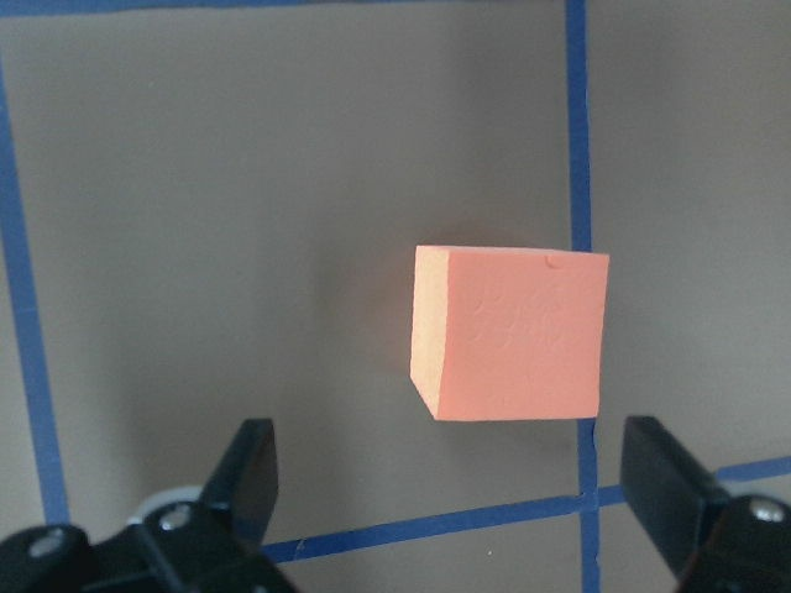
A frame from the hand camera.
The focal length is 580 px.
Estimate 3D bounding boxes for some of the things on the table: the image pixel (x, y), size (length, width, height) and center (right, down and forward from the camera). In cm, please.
- orange foam block: [499, 334], [6.2, 6.1, 6.0], [4.0, 1.1, 23.4] cm

